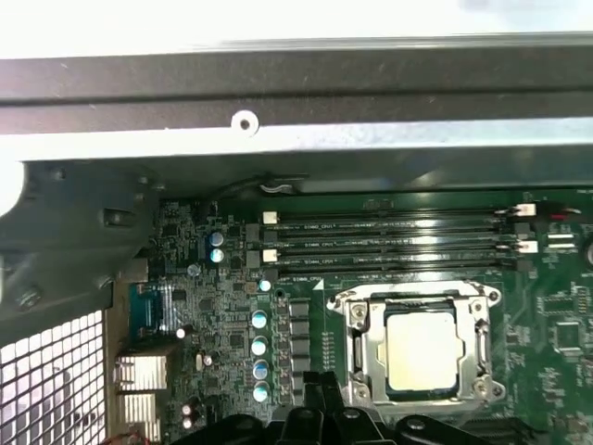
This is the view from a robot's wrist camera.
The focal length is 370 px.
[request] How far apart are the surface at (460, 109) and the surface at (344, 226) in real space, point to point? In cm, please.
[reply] About 14.9 centimetres, straight-line.
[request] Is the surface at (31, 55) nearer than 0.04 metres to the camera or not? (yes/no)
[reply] No
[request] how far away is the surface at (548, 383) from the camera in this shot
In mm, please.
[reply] It's 216 millimetres away.
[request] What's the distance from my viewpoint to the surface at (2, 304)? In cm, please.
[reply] 8.4 centimetres, roughly.
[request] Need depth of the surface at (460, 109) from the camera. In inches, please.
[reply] It's about 2.7 inches away.
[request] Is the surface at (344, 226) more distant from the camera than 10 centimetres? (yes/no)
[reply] Yes
